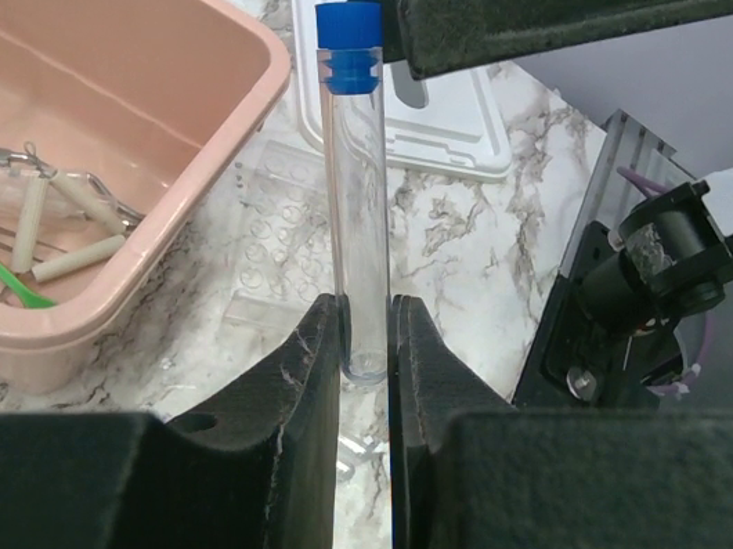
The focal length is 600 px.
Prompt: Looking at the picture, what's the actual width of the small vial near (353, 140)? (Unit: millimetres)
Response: 12 mm

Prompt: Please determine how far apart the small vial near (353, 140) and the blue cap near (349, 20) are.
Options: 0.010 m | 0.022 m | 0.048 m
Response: 0.022 m

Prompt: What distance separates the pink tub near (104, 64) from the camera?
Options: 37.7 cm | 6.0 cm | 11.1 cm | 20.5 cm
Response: 37.7 cm

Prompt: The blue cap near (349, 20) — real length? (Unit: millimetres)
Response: 12 mm

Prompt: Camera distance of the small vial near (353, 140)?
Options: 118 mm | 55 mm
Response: 118 mm

